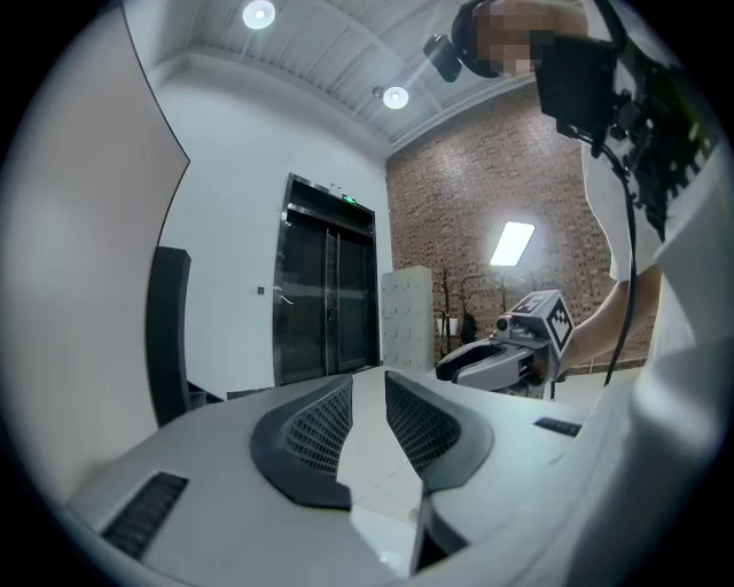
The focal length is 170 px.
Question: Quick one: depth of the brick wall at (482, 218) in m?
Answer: 2.50 m

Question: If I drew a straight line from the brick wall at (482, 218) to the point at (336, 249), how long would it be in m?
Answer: 2.59 m

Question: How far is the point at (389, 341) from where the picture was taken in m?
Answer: 3.20 m

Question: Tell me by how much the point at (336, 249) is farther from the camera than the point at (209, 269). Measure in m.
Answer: 1.47 m

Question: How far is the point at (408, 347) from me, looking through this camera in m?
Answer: 2.89 m

